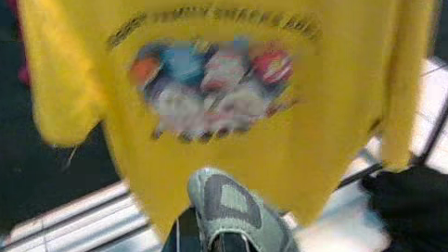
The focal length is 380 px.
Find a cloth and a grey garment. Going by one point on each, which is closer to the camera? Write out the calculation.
Cloth: at (249, 49), depth ~ 40.5 cm
Grey garment: at (226, 207), depth ~ 9.2 cm
Compare the depths: 9.2 < 40.5
Closer to the camera: grey garment
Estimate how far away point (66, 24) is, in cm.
40.2
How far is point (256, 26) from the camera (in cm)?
38.4
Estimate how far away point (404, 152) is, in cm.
41.6
